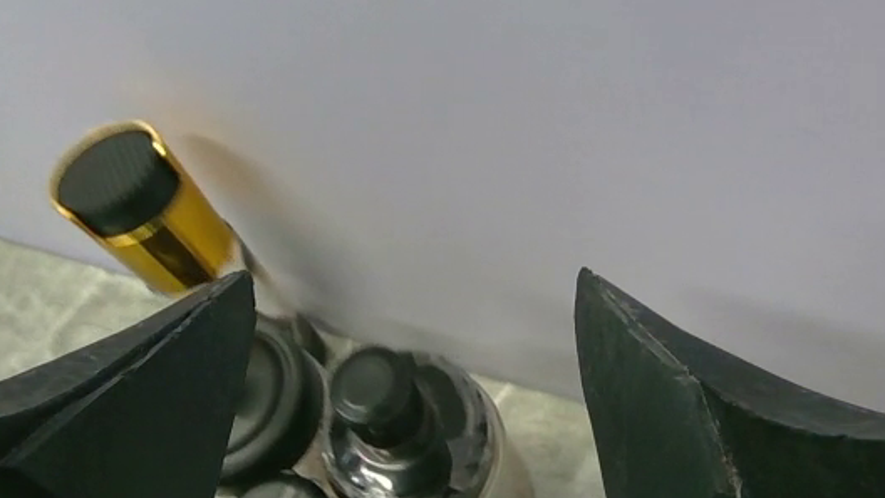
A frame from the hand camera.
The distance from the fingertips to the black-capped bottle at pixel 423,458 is 0.084 m.
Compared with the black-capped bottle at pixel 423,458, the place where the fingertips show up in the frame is higher.
